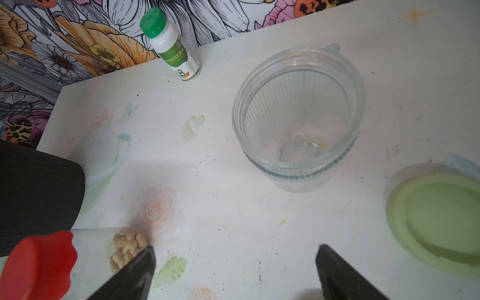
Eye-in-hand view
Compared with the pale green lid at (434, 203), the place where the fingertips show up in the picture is lower.
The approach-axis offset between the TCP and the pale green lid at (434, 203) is 0.064 metres.
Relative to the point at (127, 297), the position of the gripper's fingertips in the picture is higher.
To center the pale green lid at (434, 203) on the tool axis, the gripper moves 0.189 metres right and 0.021 metres down.
